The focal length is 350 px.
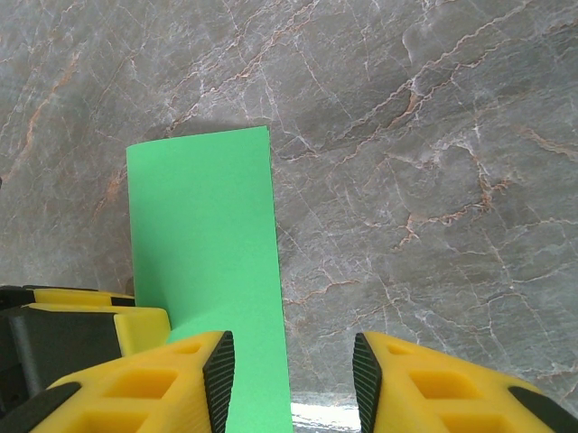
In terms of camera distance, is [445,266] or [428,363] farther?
[445,266]

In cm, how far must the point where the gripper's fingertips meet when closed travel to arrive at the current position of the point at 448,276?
7.9

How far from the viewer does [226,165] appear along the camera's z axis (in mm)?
190

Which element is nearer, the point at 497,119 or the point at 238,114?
the point at 497,119

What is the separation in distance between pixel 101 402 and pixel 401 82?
0.148 metres

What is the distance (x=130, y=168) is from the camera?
8.73 inches

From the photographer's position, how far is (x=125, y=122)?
0.752ft

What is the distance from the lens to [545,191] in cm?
12.6

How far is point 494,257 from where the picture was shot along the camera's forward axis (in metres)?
0.134

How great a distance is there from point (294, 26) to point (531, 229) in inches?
5.41

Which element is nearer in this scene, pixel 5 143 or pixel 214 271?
pixel 214 271

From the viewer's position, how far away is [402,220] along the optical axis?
0.149 m

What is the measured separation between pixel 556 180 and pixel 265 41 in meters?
0.144

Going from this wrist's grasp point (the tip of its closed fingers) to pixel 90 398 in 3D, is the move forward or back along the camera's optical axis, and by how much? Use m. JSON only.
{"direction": "back", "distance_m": 0.034}

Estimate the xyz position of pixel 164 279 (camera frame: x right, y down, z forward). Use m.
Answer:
(-0.074, 0.038, 0.205)

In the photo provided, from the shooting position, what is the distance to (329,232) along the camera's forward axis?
6.49 inches

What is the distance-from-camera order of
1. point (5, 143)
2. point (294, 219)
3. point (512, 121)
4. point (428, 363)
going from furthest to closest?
point (5, 143)
point (294, 219)
point (512, 121)
point (428, 363)

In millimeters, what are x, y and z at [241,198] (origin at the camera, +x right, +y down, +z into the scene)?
(-27, -8, 186)

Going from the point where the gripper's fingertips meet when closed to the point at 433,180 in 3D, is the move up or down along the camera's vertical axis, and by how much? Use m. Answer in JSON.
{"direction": "up", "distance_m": 0.049}

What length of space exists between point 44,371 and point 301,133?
148mm

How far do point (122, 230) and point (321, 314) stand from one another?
0.479 feet

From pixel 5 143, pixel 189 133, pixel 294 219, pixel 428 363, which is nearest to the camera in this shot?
pixel 428 363

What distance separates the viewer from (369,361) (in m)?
0.076

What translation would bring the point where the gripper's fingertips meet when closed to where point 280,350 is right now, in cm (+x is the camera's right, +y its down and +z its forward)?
(-0.7, 3.4, 8.4)

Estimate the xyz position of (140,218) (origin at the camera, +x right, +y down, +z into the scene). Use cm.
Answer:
(-9.3, 0.3, 21.6)

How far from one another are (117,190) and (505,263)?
22.3cm

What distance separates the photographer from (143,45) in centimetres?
22.1
